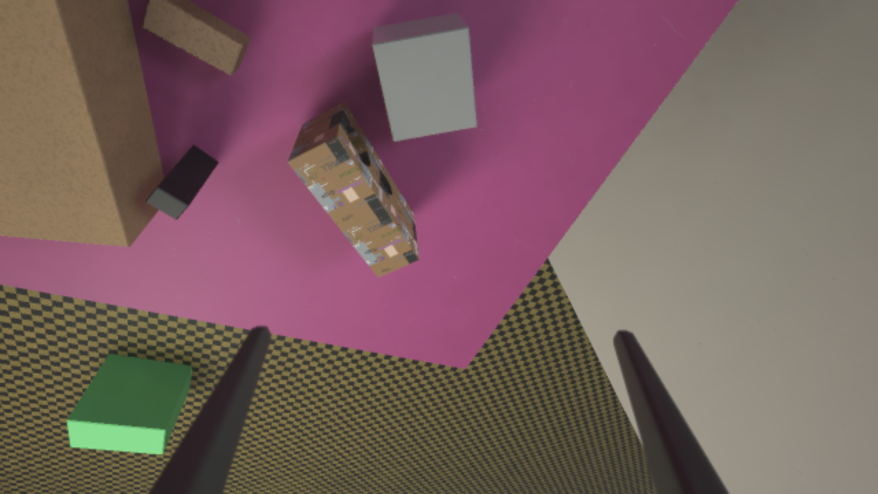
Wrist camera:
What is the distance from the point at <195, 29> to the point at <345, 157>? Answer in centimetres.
Approximately 12.4 cm

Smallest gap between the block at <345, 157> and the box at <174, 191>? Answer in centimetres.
Approximately 8.0 cm

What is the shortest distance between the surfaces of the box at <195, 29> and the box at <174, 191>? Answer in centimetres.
Approximately 7.8 cm

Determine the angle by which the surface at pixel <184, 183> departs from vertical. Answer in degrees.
Approximately 0°

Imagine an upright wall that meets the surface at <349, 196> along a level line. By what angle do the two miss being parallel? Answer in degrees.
Approximately 90°

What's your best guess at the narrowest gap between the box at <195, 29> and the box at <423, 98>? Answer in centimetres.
Approximately 8.7 cm

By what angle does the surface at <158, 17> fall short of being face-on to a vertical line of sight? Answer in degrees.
Approximately 0°

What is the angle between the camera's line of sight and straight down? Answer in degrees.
Approximately 38°

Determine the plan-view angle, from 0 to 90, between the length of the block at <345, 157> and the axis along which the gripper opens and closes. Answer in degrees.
Approximately 65°

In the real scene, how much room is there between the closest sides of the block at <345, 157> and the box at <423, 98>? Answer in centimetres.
Approximately 2.9 cm

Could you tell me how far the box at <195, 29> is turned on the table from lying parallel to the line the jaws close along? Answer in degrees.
Approximately 34°

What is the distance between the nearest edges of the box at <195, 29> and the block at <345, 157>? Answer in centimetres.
Approximately 5.8 cm

